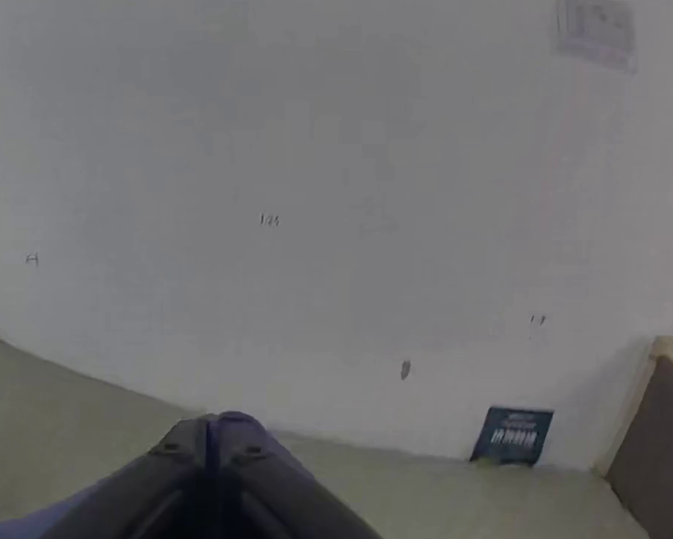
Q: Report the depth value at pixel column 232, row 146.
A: Maybe 0.831 metres.
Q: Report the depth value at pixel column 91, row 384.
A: Maybe 0.914 metres.
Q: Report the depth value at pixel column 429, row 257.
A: Maybe 0.869 metres.
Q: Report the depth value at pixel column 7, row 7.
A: Maybe 0.748 metres.
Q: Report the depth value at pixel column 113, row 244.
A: Maybe 0.893 metres.
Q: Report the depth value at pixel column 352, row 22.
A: Maybe 0.765 metres.
